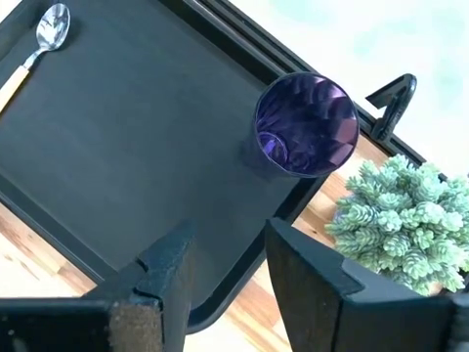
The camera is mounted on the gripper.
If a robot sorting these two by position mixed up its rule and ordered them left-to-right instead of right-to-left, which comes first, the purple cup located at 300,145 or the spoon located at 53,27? the spoon
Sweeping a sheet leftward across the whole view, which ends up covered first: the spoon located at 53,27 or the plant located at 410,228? the plant
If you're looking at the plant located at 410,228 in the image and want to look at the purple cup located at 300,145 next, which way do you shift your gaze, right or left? left
